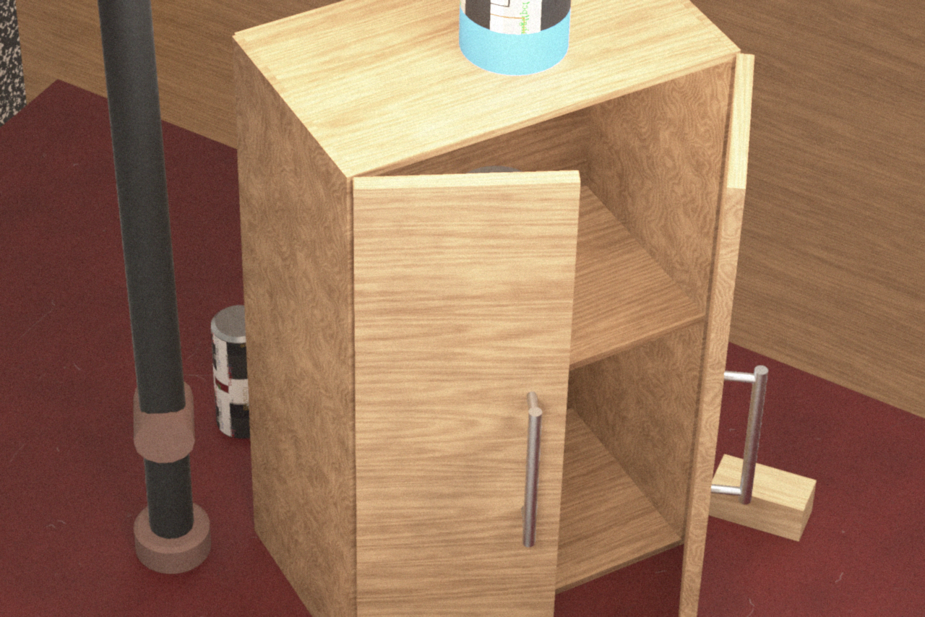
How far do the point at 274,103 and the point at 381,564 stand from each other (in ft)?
1.389

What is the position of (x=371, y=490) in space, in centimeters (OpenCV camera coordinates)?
(-7.5, 15.1, 223.3)

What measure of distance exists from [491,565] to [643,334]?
9.31 inches

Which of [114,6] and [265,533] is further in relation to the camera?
[265,533]

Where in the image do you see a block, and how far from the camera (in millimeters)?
(770, 499), 2521 millimeters

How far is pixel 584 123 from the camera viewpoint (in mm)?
2422

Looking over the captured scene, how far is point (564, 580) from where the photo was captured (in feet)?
8.160

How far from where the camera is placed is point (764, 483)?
2.537m

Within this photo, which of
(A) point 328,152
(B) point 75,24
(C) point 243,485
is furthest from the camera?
(B) point 75,24

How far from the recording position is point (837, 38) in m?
4.509

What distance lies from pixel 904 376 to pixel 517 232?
1.934 metres

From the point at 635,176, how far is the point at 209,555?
1.760 feet

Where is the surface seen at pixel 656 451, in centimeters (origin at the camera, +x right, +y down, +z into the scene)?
(18.1, 13.4, 251.7)

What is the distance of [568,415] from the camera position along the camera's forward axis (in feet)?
8.700

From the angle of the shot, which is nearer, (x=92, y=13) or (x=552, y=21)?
(x=552, y=21)

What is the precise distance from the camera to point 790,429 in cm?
265.3

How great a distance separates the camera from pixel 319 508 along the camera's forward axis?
2.340 m

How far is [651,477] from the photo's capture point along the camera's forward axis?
100.18 inches
